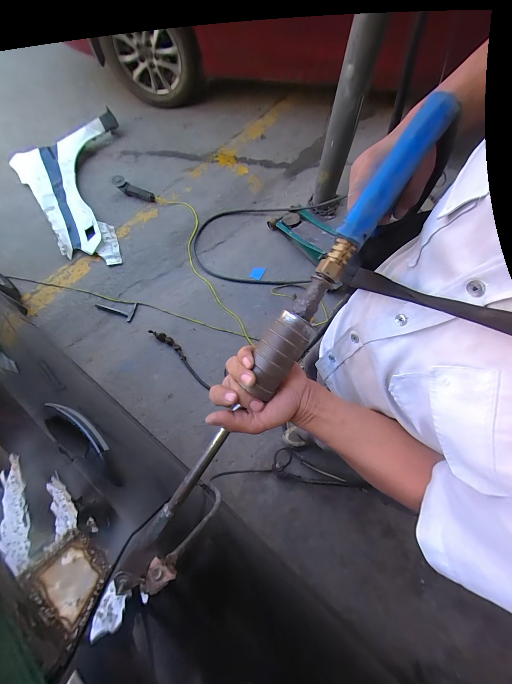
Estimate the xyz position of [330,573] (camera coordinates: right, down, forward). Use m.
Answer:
(0.315, 0.971, 1.115)

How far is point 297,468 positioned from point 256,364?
1.06 metres

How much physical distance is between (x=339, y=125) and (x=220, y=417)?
1.65m

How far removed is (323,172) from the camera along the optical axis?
1.48 meters

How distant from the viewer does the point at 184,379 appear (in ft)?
4.48

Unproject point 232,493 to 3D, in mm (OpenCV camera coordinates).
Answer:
(-104, 680, 1190)

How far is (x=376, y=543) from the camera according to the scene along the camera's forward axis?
115.0 centimetres

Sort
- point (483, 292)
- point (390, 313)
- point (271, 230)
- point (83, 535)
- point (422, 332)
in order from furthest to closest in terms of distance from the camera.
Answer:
point (271, 230)
point (83, 535)
point (390, 313)
point (422, 332)
point (483, 292)

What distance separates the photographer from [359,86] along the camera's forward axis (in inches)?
47.80

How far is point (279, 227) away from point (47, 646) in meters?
1.73

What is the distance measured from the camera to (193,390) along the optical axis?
1.34 metres

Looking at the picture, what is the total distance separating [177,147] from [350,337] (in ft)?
7.69

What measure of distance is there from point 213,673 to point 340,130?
1972mm

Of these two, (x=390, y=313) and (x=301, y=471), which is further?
(x=301, y=471)

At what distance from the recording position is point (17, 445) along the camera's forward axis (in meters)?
0.43

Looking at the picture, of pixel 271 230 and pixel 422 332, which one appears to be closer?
pixel 422 332

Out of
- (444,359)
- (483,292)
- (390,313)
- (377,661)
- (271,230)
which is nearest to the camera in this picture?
(483,292)

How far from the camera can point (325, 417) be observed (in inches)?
12.78

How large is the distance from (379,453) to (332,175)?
1642 mm

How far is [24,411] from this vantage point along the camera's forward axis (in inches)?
18.85

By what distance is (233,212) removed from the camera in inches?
69.89

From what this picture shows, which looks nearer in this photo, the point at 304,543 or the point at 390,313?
the point at 390,313

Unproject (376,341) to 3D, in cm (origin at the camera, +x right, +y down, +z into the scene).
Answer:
(14.5, -0.1, 31.9)
